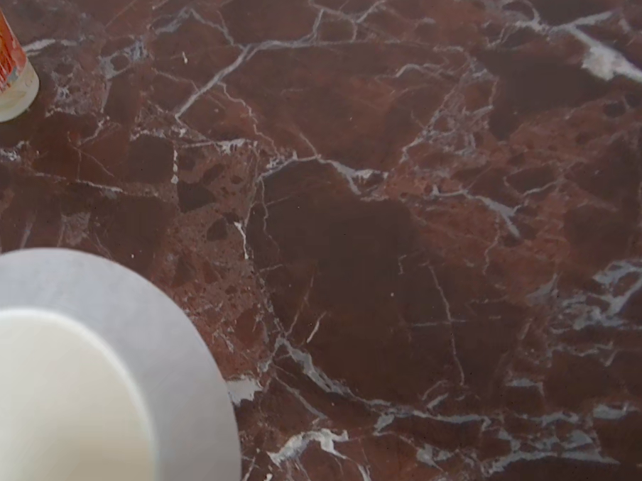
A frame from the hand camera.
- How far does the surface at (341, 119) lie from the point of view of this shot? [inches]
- Its depth is about 14 in.
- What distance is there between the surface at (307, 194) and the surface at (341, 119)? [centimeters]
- Close to 6 cm.
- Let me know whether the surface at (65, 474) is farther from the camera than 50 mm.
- Yep
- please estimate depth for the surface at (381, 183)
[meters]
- I'd estimate 0.33 m.
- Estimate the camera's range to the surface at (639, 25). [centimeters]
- Estimated at 38 cm.
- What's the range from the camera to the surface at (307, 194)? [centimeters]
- Estimated at 33 cm.
